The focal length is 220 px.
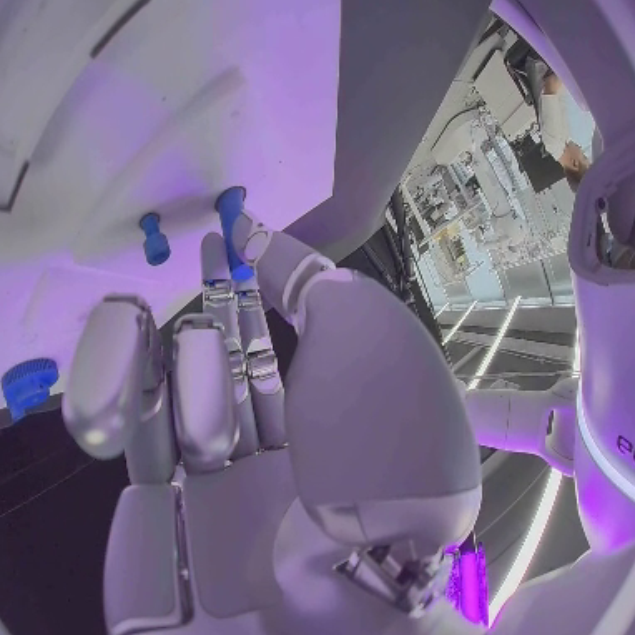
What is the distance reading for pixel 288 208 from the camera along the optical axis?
0.20m

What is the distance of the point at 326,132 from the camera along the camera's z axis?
0.14 meters

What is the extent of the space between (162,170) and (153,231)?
0.03 meters

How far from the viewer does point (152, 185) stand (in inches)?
3.19

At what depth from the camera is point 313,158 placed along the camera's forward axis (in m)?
0.16

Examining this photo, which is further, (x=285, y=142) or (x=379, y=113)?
(x=379, y=113)

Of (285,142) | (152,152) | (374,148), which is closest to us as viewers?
(152,152)

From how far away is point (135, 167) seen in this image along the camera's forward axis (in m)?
0.07

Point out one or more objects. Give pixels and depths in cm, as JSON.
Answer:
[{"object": "small blue peg", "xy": [230, 213], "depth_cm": 12.1}]

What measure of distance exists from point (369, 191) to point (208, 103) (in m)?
0.27

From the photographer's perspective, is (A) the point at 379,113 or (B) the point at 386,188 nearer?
(A) the point at 379,113

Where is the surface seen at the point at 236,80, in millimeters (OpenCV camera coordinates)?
(-32, -80, 70)

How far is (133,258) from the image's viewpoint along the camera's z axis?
0.360ft

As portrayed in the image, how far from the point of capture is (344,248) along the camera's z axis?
55.7cm

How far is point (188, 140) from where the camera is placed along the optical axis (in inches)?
3.05

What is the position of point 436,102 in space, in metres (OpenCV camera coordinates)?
(0.124, -0.172, 0.170)

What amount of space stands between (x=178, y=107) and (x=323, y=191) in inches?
6.78

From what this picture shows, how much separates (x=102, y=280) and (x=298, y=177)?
0.16 metres
